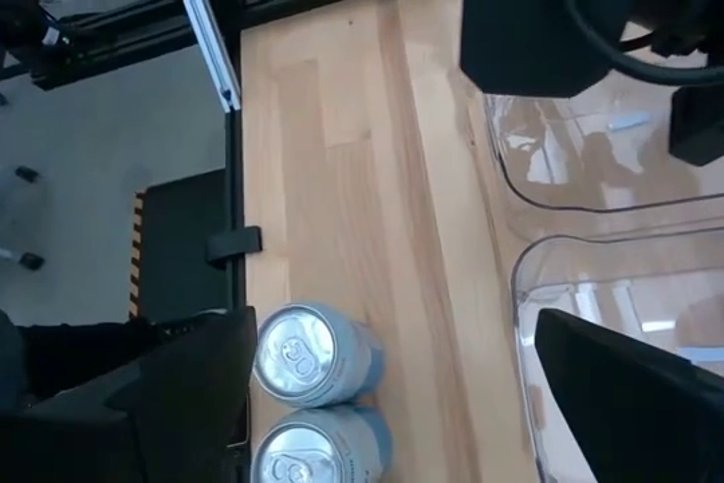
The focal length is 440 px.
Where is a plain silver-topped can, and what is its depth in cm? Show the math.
Pixel: (319, 353)
Endpoints: (319, 303), (319, 405)
Span in pixels = 405 - 303 = 102 px
Physical span ≈ 5.9 cm
Distance = focal length * physical span / span in pixels = 440 * 5.9 / 102 = 25.5 cm
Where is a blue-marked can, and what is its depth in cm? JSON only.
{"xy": [329, 444], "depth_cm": 23.6}
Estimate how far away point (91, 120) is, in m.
1.788
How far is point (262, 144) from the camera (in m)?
0.454
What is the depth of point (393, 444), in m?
0.339
